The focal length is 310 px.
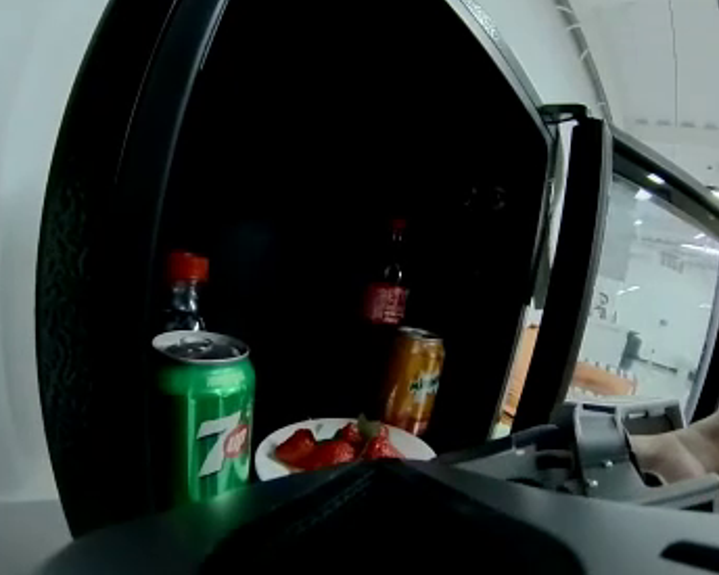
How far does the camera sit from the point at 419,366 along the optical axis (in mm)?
310

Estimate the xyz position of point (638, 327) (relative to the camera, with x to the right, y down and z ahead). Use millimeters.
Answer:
(342, 47, 306)

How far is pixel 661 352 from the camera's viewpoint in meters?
0.294

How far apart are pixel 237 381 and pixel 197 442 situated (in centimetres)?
3.7

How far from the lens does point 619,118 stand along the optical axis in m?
2.187

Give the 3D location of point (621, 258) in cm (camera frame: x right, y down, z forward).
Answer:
(29.5, -3.5, 29.1)

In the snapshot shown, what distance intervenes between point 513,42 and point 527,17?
0.289m

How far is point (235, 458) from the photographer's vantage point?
0.516ft

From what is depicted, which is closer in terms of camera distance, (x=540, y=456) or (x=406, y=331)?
(x=540, y=456)

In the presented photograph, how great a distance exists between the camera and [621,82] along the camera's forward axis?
1.863m

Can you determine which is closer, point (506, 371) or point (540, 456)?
point (540, 456)

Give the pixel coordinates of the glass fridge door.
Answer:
(644, 306)

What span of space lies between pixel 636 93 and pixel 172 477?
3.501 metres

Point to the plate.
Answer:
[408,446]

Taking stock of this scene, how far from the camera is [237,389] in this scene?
153 mm

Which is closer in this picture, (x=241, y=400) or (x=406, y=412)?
(x=241, y=400)

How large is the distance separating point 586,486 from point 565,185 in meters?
0.303

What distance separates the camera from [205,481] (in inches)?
5.72

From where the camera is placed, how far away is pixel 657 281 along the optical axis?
299 mm
